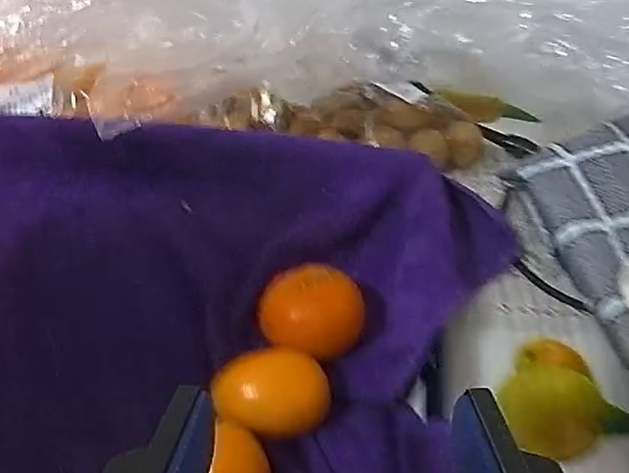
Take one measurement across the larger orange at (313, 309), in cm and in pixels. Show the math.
Physical size ≈ 4.1 cm
Opposite edges: (262, 293), (364, 325)
Size in the image = √((364 − 262)² + (325 − 293)²) = 107 px
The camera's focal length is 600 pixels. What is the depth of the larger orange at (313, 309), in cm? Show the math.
Depth = focal length × physical size / size in the image = 600 × 4.1 / 107 = 23.0 cm
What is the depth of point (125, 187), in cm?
30.3
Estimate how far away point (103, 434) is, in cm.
21.2
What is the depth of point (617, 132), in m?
0.303
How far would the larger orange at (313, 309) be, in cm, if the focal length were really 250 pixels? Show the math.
Depth = focal length × physical size / size in the image = 250 × 4.1 / 107 = 9.6 cm
